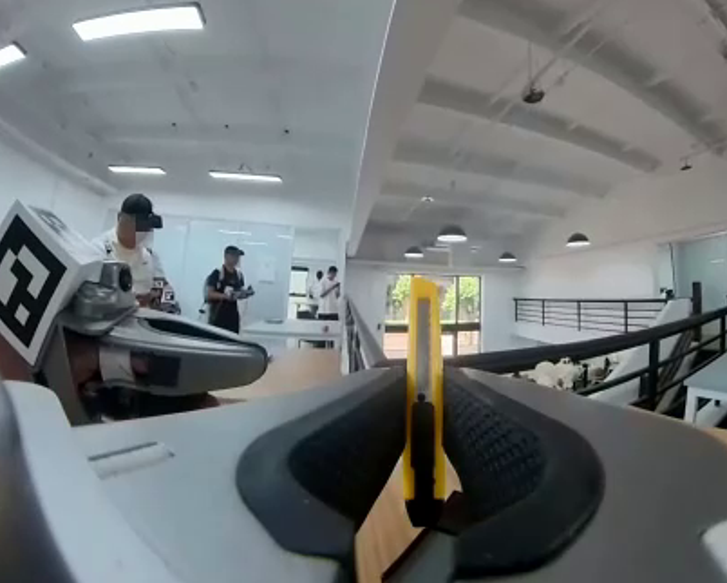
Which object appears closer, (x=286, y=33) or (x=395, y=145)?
(x=395, y=145)

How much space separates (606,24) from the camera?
3.474ft

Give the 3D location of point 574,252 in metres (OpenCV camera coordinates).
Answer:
(5.222, -0.765, 5.534)

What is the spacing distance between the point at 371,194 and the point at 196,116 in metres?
3.45

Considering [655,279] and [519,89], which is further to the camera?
[655,279]

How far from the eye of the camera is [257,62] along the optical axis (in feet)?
8.06

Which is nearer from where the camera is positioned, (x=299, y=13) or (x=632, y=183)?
(x=299, y=13)

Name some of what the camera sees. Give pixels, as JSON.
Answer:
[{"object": "knife", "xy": [422, 377]}]

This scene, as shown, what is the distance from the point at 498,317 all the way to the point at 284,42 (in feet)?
26.27

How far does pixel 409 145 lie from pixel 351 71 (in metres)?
1.87

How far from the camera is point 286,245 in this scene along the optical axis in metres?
5.26

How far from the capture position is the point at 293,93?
301.2cm

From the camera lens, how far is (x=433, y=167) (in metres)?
4.33

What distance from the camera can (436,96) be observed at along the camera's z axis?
2.75 meters

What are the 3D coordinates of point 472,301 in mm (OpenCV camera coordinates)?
(3147, 375, 7629)

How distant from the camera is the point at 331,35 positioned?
6.637 ft

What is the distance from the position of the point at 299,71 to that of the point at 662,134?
5.55 m

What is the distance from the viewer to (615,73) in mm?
1504
